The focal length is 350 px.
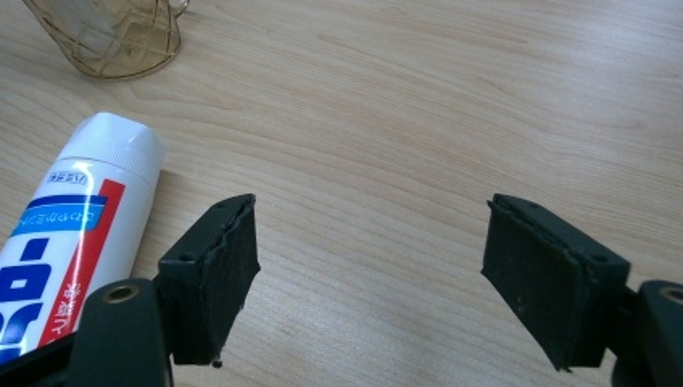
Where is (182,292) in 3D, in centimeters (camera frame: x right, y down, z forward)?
(-2.9, 1.8, 6.5)

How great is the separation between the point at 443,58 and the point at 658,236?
0.156m

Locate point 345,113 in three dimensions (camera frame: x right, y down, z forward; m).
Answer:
(0.003, -0.047, 0.207)

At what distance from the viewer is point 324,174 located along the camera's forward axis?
0.181 m

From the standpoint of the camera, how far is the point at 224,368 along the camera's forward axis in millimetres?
130

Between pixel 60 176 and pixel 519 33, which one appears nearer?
pixel 60 176

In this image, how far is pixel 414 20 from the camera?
26.5 cm

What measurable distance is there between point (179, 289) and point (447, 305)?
0.112 meters

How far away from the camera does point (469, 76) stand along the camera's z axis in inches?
8.98

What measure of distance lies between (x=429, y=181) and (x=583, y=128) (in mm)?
104

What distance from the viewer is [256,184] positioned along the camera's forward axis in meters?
0.177

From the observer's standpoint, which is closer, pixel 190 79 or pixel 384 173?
pixel 384 173

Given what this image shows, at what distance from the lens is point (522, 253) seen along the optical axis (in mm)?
82

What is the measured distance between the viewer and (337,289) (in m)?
0.148

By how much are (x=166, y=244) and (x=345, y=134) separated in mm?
106

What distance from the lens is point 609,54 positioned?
245 millimetres

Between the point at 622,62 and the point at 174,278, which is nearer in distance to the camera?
the point at 174,278

